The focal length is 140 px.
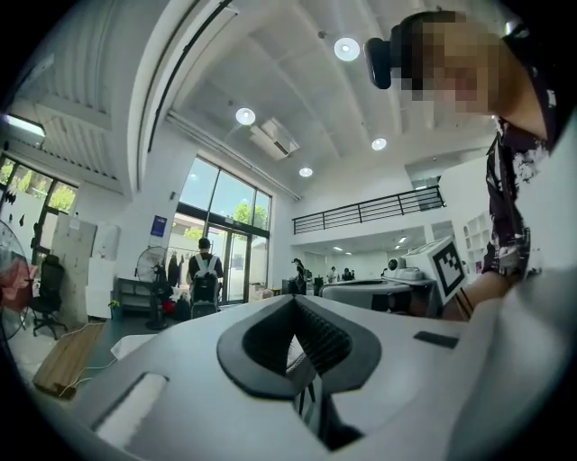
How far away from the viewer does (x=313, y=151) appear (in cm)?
531.6

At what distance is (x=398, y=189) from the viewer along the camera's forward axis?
13.759 ft

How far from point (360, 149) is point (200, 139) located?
6.10 meters

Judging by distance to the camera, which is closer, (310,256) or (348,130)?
(348,130)

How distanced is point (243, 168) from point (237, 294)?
4.55 meters

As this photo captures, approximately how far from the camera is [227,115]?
3454 millimetres

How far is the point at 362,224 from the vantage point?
4772mm

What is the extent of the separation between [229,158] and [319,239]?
474.0 centimetres

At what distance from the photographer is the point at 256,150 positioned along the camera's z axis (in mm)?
4782

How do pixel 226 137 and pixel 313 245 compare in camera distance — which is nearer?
pixel 226 137

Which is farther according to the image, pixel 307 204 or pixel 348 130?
pixel 307 204

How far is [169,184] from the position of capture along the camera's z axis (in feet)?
8.96

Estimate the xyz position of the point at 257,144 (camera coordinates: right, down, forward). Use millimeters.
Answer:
(-1154, -3037, 4318)

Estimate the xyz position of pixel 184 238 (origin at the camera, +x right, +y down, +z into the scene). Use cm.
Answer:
(-283.2, 22.6, 313.0)

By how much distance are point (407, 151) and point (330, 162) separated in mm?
3398

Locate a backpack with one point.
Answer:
[206, 275]

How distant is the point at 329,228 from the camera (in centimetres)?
556.3

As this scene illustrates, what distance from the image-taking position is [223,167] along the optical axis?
4325 millimetres
